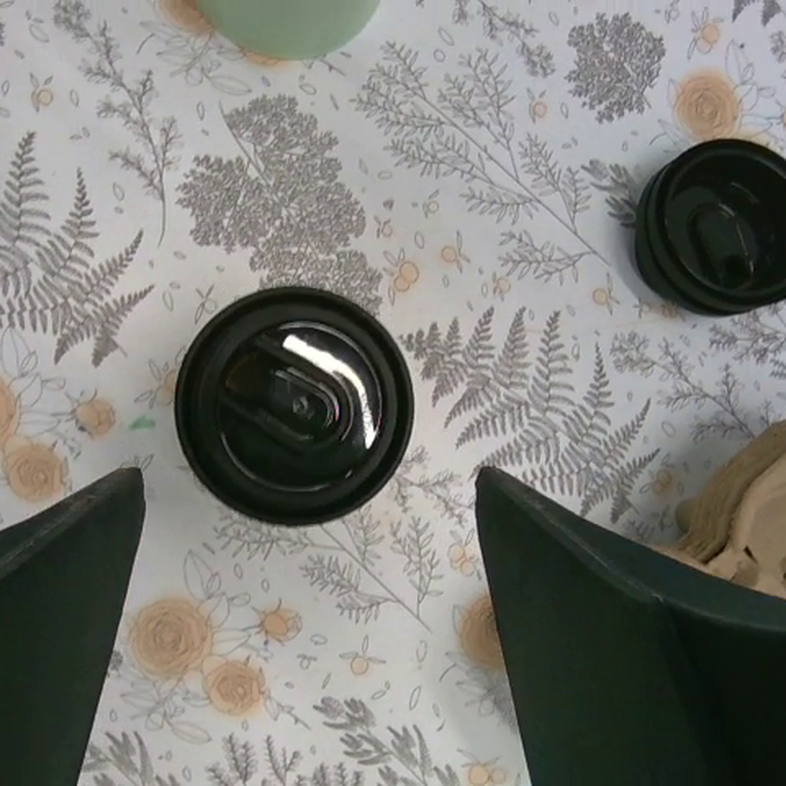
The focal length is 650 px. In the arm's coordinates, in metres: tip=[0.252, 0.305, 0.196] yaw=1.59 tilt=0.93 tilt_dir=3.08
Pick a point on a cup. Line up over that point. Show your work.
Cup: pixel (274, 28)
Where the gripper would land: (285, 466)
Error right in the image: about -0.002 m
Error up in the image: about 0.208 m
Image right, in the arm's axes = (cos(yaw), sin(yaw)) = (cos(1.59), sin(1.59)) = (-0.019, 1.000)
Image up, in the arm's axes = (-sin(yaw), cos(yaw)) = (-1.000, -0.019)
Move = error right * image right + error up * image up = -0.002 * (-0.019, 1.000) + 0.208 * (-1.000, -0.019) = (-0.208, -0.006) m
Goal = tip + move = (0.252, 0.305) + (-0.208, -0.006) = (0.044, 0.299) m
Length of the move = sqrt((-0.208)^2 + (-0.006)^2) = 0.208 m
Lined up before the move (within 0.02 m)? 0.208 >= 0.02, so no
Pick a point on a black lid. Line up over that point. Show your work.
Black lid: pixel (292, 393)
Where the gripper would land: (285, 466)
Error right in the image: about 0.002 m
Error up in the image: about 0.026 m
Image right, in the arm's axes = (cos(yaw), sin(yaw)) = (cos(1.59), sin(1.59)) = (-0.019, 1.000)
Image up, in the arm's axes = (-sin(yaw), cos(yaw)) = (-1.000, -0.019)
Move = error right * image right + error up * image up = 0.002 * (-0.019, 1.000) + 0.026 * (-1.000, -0.019) = (-0.026, 0.002) m
Goal = tip + move = (0.252, 0.305) + (-0.026, 0.002) = (0.226, 0.307) m
Length of the move = sqrt((-0.026)^2 + 0.002^2) = 0.026 m
Lined up before the move (within 0.02 m)? 0.026 >= 0.02, so no
